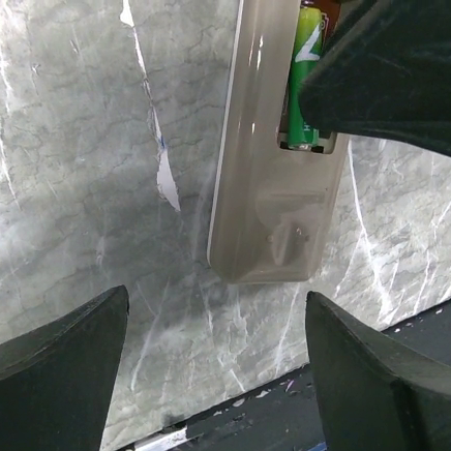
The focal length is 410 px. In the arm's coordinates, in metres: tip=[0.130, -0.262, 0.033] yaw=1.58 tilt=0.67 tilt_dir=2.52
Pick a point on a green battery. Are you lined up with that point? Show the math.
Green battery: pixel (303, 137)
Where the gripper would land, going straight down: (194, 274)
Gap right in the image ~ 0.029 m
Gap up in the image ~ 0.058 m
Image right, in the arm's axes = (cos(yaw), sin(yaw)) = (cos(1.58), sin(1.58)) = (-0.009, 1.000)
Image up, in the arm's axes = (-sin(yaw), cos(yaw)) = (-1.000, -0.009)
Move = gap right * image right + gap up * image up = 0.029 * (-0.009, 1.000) + 0.058 * (-1.000, -0.009) = (-0.058, 0.028) m
New position = tip + move = (0.130, -0.262) + (-0.058, 0.028) = (0.072, -0.234) m
Length of the move = sqrt((-0.058)**2 + 0.028**2) = 0.064 m
Lined up (within 0.02 m)? 0.064 >= 0.02, so no
